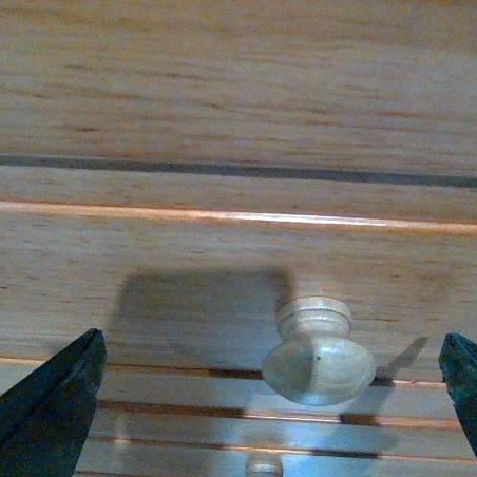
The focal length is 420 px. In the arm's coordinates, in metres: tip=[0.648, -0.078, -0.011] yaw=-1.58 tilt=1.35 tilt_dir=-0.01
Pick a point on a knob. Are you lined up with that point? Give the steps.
Knob: pixel (319, 364)
Going straight down, the gripper lands at: (270, 347)
Offset right in the image ≈ 0.009 m
Offset up in the image ≈ -0.011 m
Image right, in the arm's axes = (cos(yaw), sin(yaw)) = (cos(-1.58), sin(-1.58)) = (-0.009, -1.000)
Image up, in the arm's axes = (-sin(yaw), cos(yaw)) = (1.000, -0.009)
Move = offset right × image right + offset up × image up = 0.009 × (-0.009, -1.000) + (-0.011) × (1.000, -0.009) = (-0.011, -0.009) m
New position = tip + move = (0.648, -0.078) + (-0.011, -0.009) = (0.637, -0.087) m
Length of the move = √((-0.011)² + (-0.009)²) = 0.014 m
Lined up (within 0.02 m)? 0.014 < 0.02, so yes
